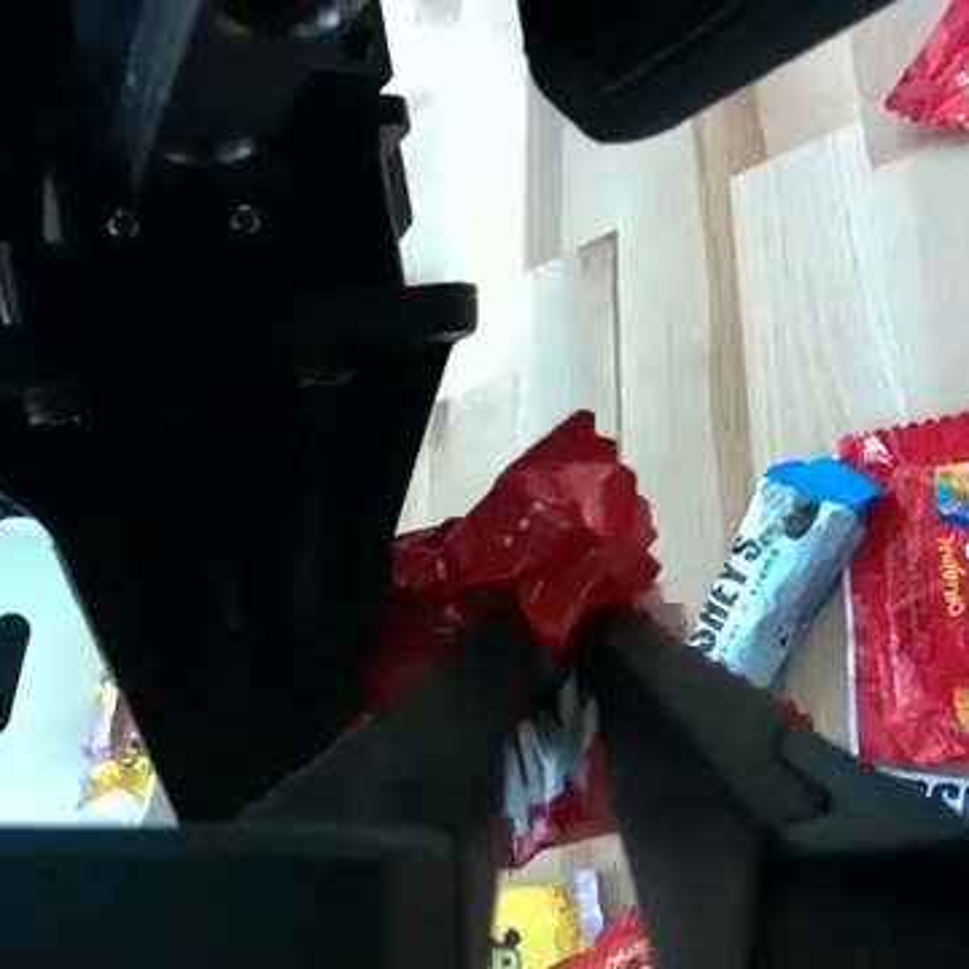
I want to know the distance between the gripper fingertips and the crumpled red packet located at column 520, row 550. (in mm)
13 mm
